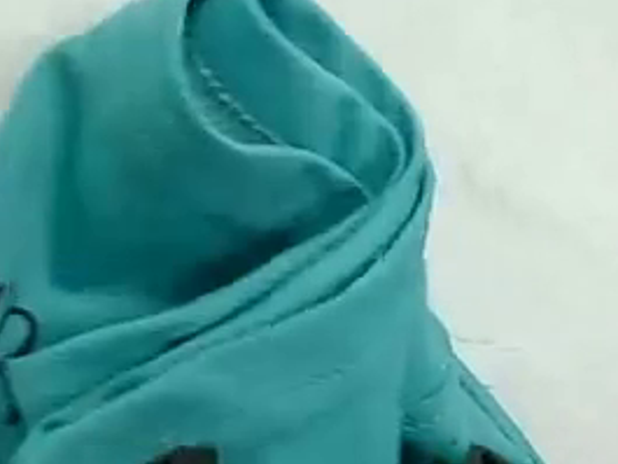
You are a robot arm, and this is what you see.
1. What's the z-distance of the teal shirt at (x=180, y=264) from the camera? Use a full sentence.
In this image, the depth of the teal shirt at (x=180, y=264) is roughly 7.1 inches.
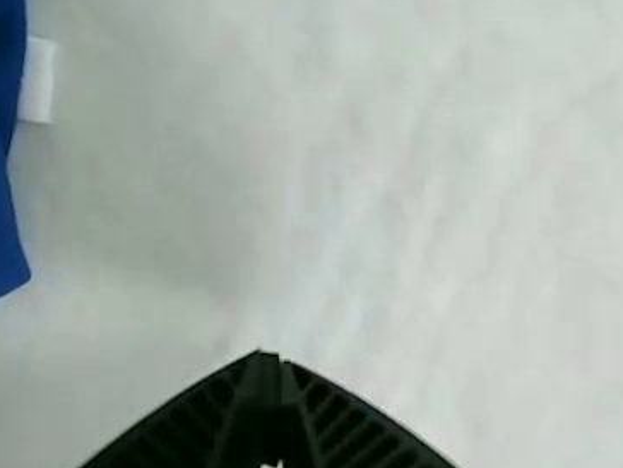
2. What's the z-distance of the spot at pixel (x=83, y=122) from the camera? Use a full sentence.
In this image, the depth of the spot at pixel (x=83, y=122) is roughly 5.2 inches.
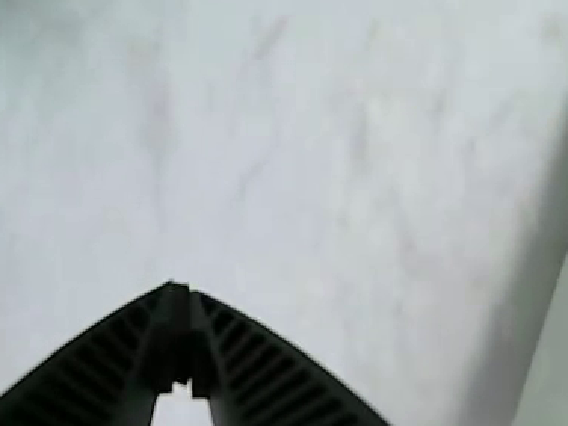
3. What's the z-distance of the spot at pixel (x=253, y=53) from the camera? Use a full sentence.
In this image, the depth of the spot at pixel (x=253, y=53) is roughly 7.2 inches.
